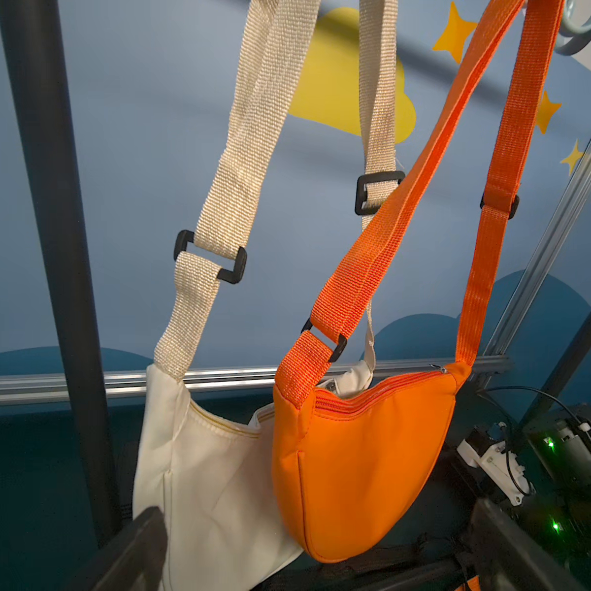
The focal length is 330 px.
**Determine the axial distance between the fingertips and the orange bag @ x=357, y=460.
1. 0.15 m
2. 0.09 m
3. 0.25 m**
2

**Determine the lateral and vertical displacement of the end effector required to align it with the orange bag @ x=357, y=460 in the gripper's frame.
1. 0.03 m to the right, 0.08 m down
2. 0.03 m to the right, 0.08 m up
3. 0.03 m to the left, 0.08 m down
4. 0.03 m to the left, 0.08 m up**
1

